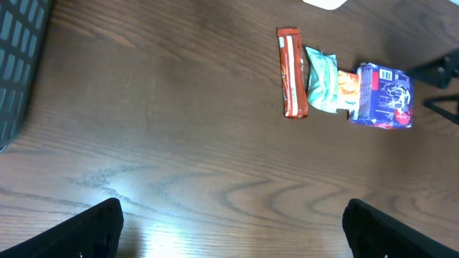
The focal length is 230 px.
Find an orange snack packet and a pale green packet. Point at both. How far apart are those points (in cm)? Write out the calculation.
Orange snack packet: pixel (295, 100), depth ≈ 44.7 cm
Pale green packet: pixel (323, 89), depth ≈ 45.2 cm
Gap across the image ≈ 5.9 cm
Depth gap = 45.2 - 44.7 = 0.5 cm
Total distance = √(gap across the image² + depth gap²) = √(5.9² + 0.5²) = 5.9 cm
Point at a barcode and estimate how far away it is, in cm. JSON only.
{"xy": [384, 74], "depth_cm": 46.9}
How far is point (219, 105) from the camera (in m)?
0.42
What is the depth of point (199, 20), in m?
0.40
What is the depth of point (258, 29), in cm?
43.9
